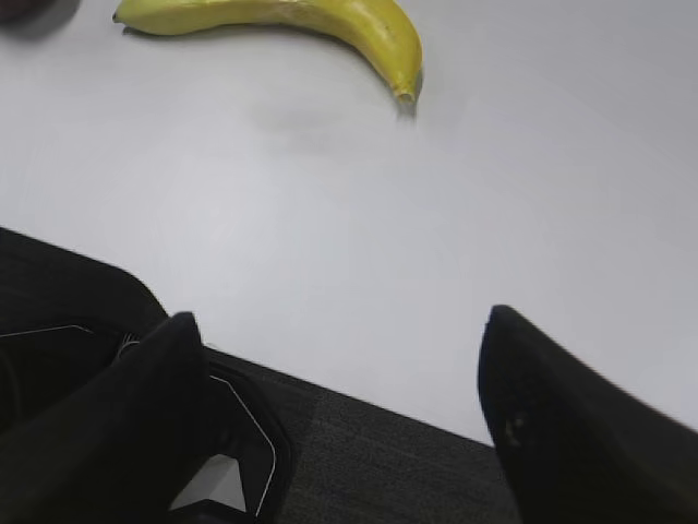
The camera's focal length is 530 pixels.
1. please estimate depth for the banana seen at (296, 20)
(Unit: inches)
Roughly 13.3 inches.
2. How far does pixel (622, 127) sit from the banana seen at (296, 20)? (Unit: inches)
Roughly 8.7 inches.
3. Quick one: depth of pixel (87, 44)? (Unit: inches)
Roughly 13.6 inches.
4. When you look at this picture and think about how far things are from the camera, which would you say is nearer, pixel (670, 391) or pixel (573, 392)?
Pixel (573, 392).
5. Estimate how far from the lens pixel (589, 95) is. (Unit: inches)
Roughly 13.9 inches.
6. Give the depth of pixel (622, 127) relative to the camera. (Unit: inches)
Roughly 13.8 inches.
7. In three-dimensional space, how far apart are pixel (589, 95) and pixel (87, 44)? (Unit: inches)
Roughly 12.9 inches.
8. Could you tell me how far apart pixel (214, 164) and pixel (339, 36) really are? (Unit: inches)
Roughly 4.5 inches.
